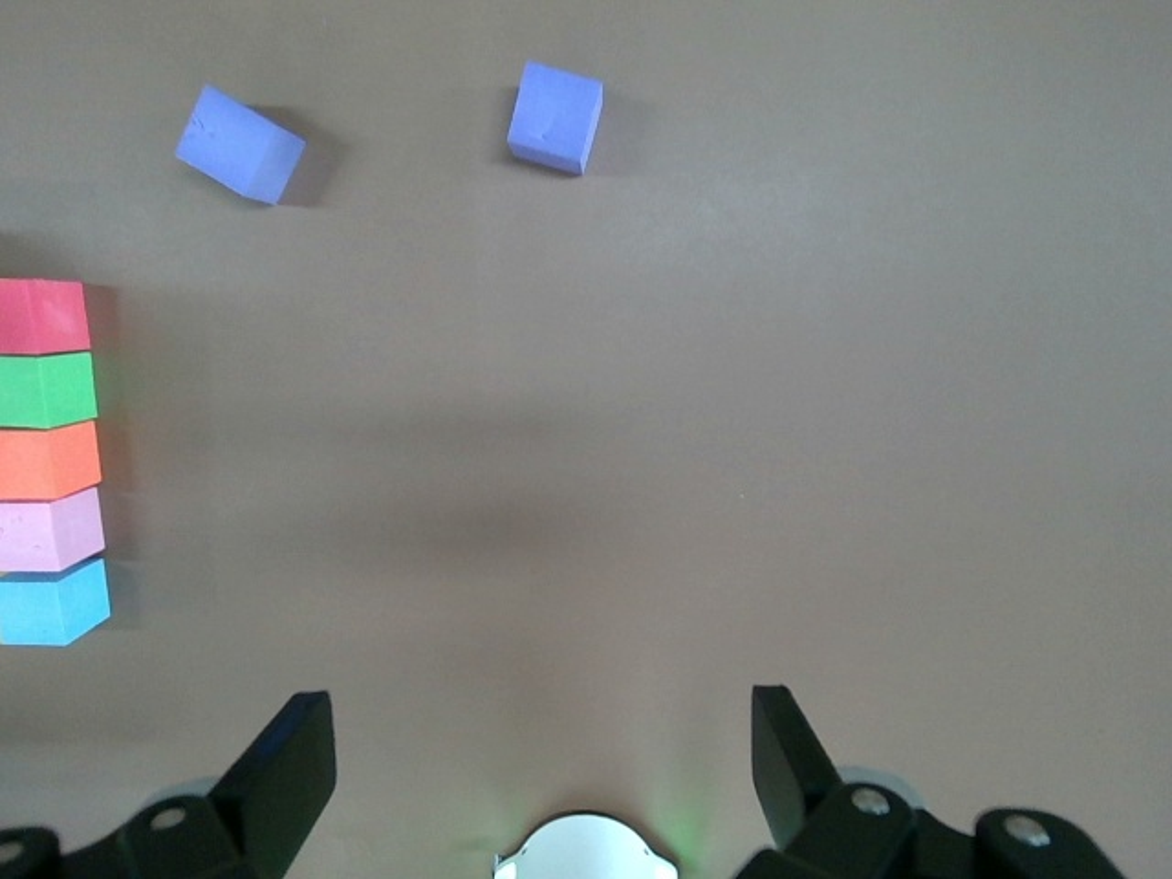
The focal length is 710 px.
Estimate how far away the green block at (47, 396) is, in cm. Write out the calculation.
Physical size ≈ 6.0 cm
Edges: (45, 355), (49, 427)
Size in the image = √((49 − 45)² + (427 − 355)²) = 72 px
Distance from the camera = focal length × physical size / size in the image = 710 × 6.0 / 72 = 59.2 cm
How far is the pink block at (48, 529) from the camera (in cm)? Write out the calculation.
Physical size ≈ 6.3 cm
Edges: (45, 503), (55, 572)
Size in the image = √((55 − 45)² + (572 − 503)²) = 70 px
Distance from the camera = focal length × physical size / size in the image = 710 × 6.3 / 70 = 63.9 cm
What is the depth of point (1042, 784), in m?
0.707
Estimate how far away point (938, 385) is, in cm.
62.8
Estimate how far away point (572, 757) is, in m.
0.710
